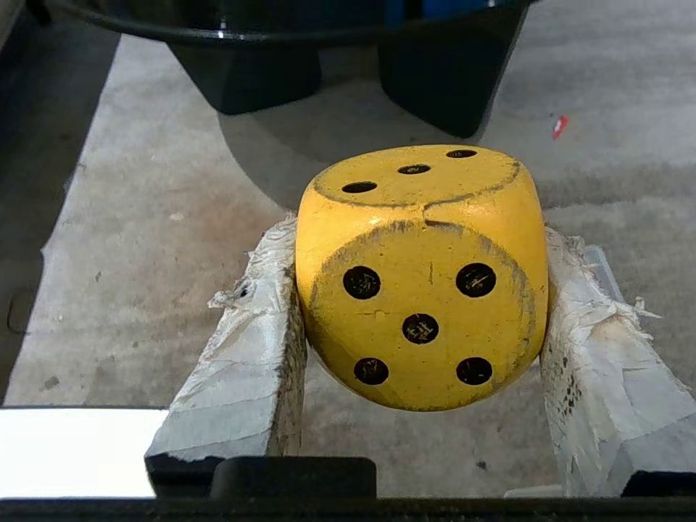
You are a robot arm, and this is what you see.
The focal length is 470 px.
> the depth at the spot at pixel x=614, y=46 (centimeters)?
Approximately 102.2 centimeters.
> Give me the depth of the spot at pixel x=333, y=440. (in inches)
Approximately 26.8 inches.
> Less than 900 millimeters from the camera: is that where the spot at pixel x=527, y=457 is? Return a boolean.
True
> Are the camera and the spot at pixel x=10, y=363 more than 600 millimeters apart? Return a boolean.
True
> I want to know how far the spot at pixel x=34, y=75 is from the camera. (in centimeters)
Approximately 118.1 centimeters.
